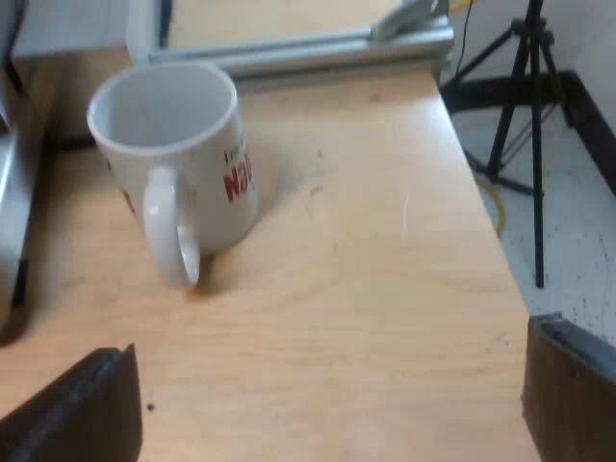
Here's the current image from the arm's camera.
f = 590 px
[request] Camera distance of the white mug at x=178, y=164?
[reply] roughly 30.3 cm
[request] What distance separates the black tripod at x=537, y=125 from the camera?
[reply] roughly 110.4 cm
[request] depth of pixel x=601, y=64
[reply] roughly 134.6 cm
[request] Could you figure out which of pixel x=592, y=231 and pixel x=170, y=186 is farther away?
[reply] pixel x=592, y=231
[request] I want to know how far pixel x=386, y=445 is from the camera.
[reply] roughly 29.0 cm
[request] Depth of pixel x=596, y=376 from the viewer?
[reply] roughly 8.5 cm
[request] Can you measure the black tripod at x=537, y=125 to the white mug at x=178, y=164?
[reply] roughly 95.1 cm
